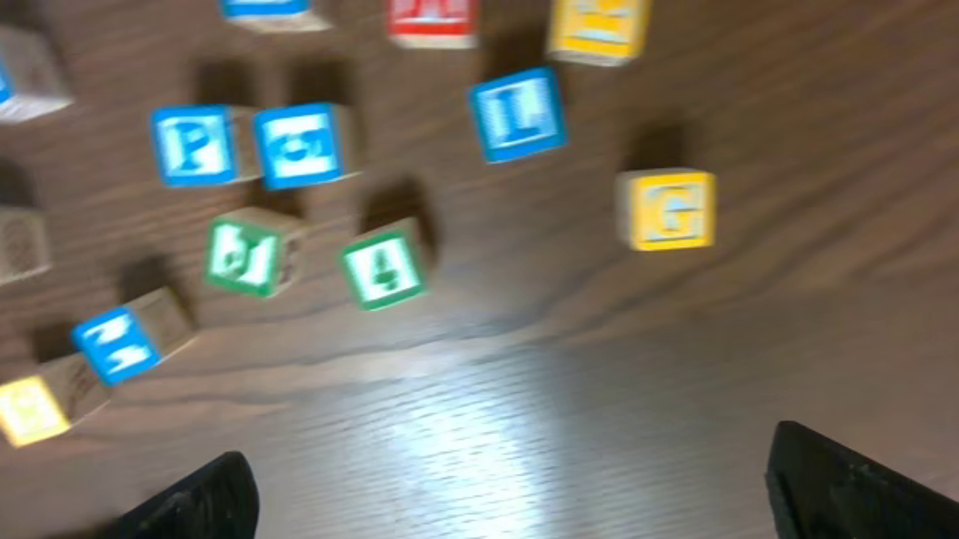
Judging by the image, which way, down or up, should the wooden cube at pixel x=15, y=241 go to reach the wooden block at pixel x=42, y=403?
down

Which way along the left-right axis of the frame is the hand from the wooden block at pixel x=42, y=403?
right

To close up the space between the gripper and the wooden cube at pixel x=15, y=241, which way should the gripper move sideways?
left

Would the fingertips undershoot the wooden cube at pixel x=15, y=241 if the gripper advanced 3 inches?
yep

